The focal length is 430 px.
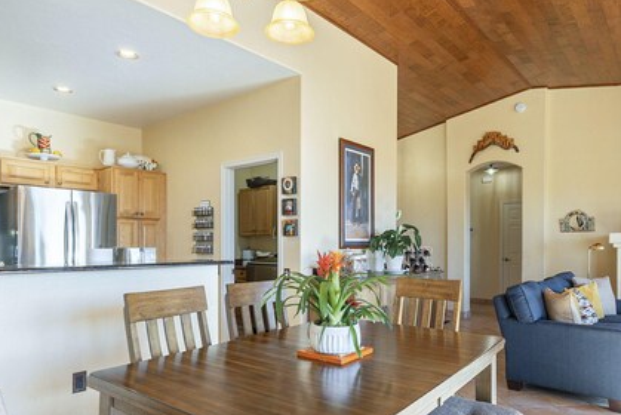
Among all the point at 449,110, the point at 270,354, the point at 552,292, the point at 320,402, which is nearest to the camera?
the point at 320,402

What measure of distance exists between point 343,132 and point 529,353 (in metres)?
2.63

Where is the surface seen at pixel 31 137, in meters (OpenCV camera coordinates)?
(-3.03, -0.75, 5.01)

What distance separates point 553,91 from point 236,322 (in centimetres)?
606

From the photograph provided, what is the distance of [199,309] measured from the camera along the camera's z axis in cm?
200

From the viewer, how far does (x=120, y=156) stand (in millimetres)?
5651

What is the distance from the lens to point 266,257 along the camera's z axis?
5.86 meters

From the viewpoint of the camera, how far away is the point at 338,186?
14.0 feet

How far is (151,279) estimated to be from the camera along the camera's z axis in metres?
2.74

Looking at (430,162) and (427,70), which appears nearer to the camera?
(427,70)

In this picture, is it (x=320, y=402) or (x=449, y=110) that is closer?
(x=320, y=402)

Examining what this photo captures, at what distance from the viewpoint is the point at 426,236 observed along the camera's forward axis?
24.0 feet

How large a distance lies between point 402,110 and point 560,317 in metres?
4.17

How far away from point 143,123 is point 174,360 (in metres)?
4.68

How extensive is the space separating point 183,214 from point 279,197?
1676mm

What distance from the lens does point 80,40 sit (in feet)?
11.1

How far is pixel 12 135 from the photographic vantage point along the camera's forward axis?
4.98 m

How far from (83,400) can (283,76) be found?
115 inches

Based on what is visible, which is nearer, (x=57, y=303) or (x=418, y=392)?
(x=418, y=392)

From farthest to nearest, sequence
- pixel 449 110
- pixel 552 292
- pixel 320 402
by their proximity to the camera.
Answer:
pixel 449 110
pixel 552 292
pixel 320 402

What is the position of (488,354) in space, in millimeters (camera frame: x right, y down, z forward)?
(736, 609, 1690)

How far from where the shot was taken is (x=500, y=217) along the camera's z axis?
25.5ft

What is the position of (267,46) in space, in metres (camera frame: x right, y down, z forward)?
(-0.33, -1.29, 3.64)
